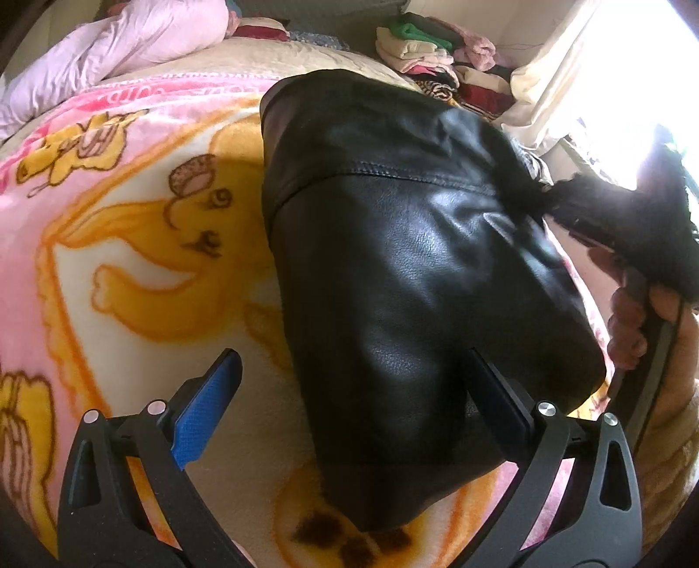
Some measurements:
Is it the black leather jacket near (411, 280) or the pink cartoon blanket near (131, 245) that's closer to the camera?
the black leather jacket
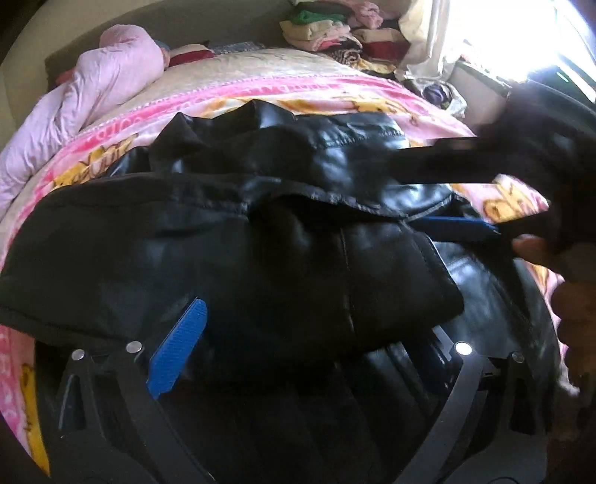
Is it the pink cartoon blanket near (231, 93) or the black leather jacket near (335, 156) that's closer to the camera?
the black leather jacket
